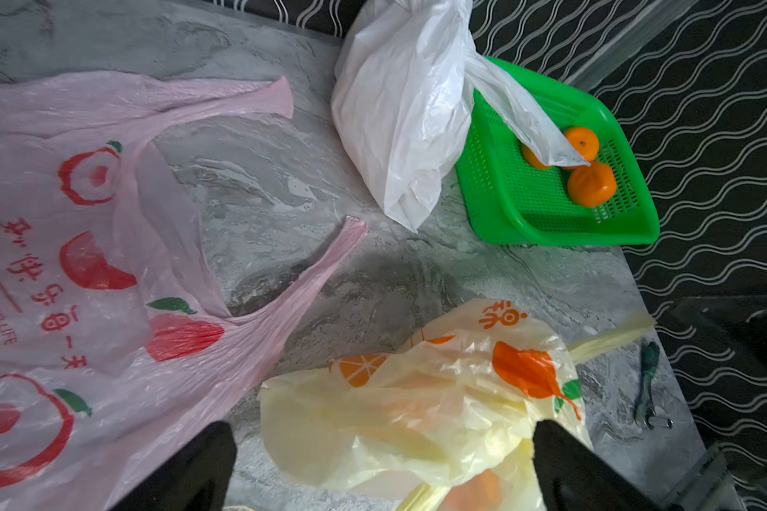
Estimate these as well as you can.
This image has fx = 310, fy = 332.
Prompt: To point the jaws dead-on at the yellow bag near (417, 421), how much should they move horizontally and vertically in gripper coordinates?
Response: 17 mm right, 72 mm down.

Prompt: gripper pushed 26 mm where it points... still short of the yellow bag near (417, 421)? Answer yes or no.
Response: Yes.

